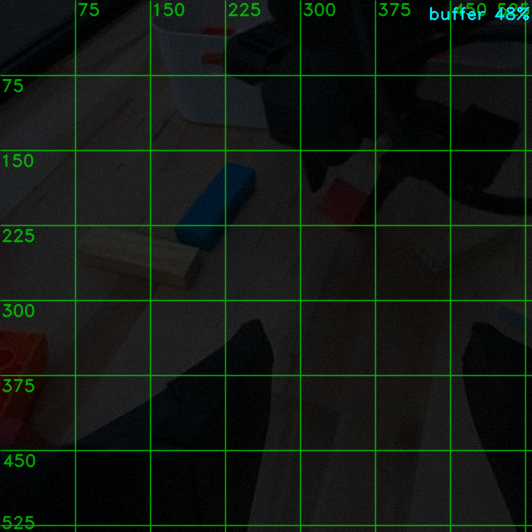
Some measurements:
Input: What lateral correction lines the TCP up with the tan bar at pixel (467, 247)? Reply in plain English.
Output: That's 9 cm to the right.
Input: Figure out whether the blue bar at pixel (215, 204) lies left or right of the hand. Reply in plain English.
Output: From what I can see, left.
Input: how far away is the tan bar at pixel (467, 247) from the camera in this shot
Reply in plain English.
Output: The tan bar at pixel (467, 247) sits about 33 cm away.
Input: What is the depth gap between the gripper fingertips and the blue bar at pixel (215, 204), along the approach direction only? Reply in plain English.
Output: About 24 cm, forward only.
